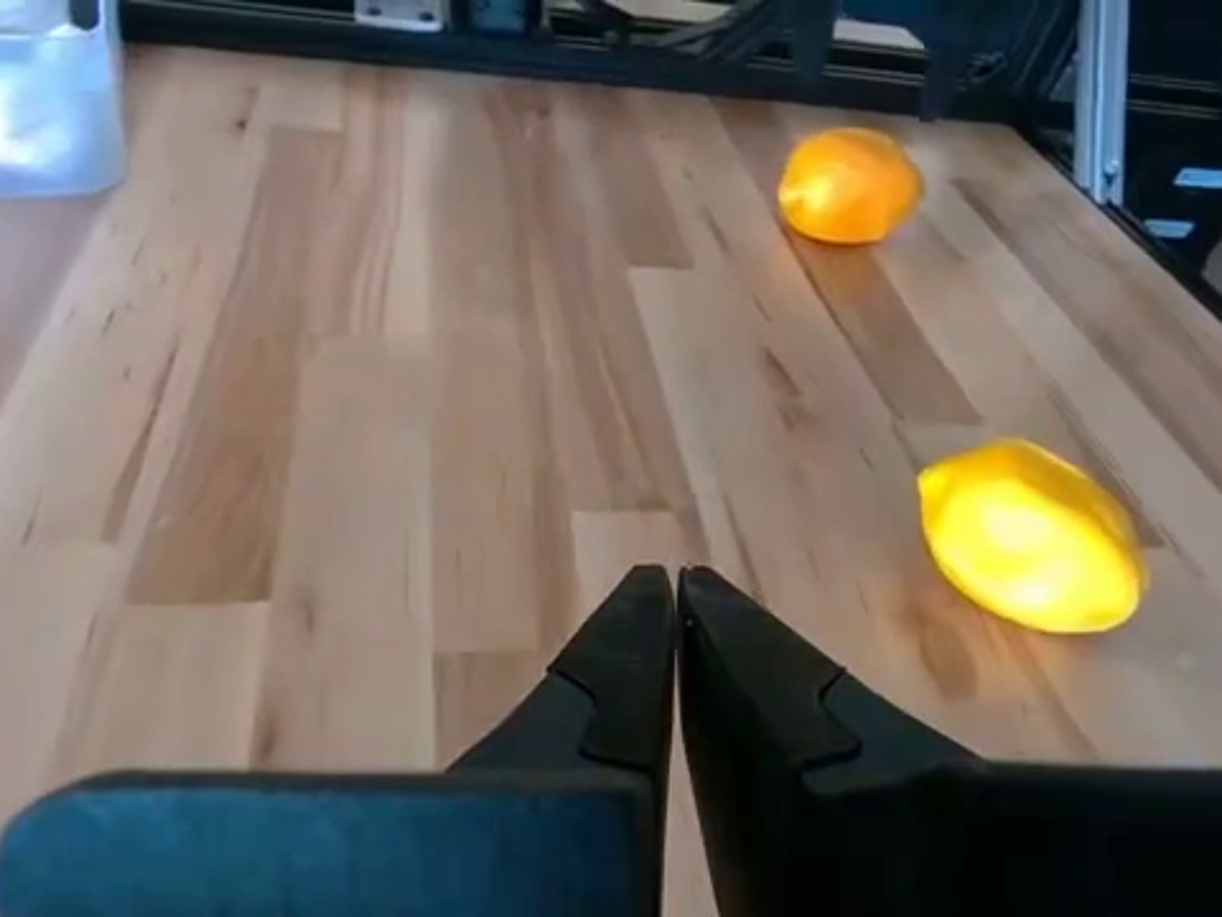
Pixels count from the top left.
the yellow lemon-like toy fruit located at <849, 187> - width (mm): 70
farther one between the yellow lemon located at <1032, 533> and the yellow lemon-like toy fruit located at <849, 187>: yellow lemon-like toy fruit
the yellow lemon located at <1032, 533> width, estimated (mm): 50
